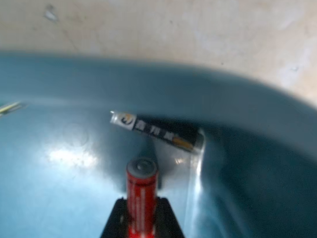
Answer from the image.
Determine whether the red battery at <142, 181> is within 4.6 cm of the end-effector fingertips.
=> Yes
